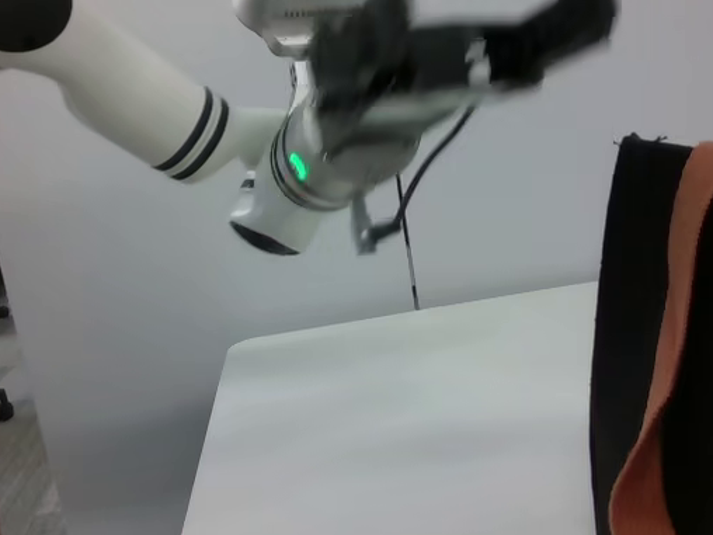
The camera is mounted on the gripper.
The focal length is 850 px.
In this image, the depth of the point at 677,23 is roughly 80.9 cm.
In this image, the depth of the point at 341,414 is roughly 64.6 cm.
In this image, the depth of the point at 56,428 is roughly 86.3 cm.
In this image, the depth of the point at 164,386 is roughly 86.2 cm.
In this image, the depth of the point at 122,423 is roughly 86.8 cm.
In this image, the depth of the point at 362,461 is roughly 57.3 cm.
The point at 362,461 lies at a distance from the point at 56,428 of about 42.1 cm.
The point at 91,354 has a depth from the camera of 84.9 cm.
